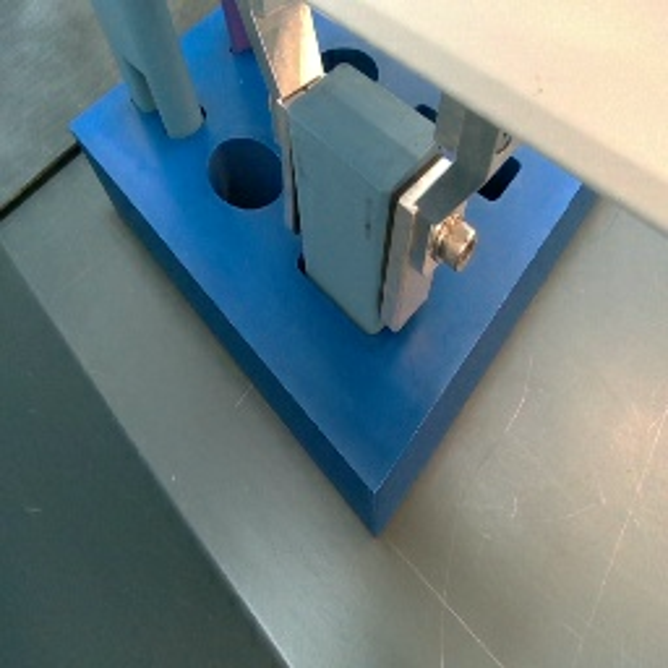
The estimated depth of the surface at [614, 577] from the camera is 0.150 metres.
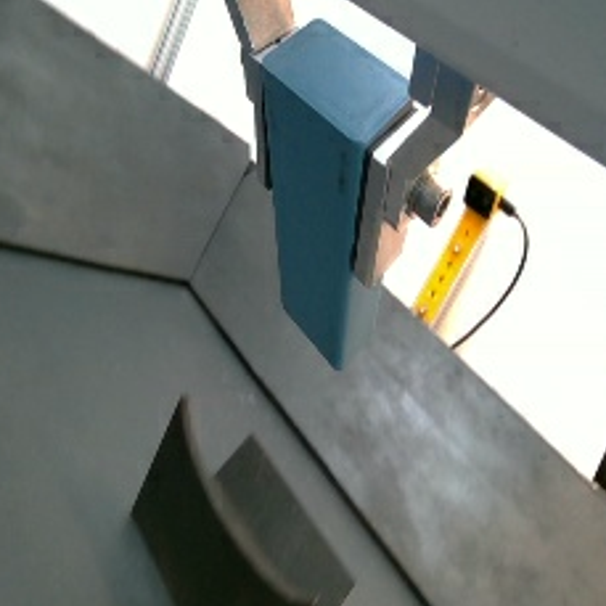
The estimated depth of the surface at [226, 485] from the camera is 0.334 metres.
